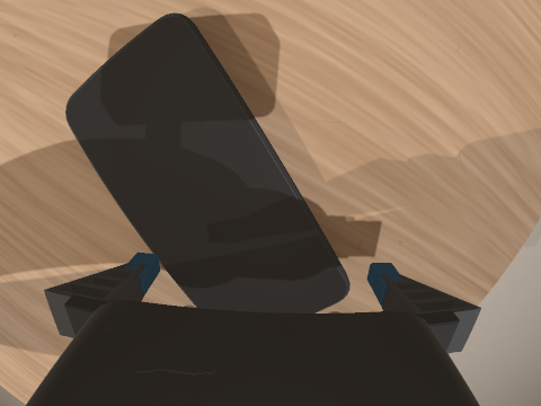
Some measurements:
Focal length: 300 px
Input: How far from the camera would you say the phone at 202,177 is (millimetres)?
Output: 120 mm
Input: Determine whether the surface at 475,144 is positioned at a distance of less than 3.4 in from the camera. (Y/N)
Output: N
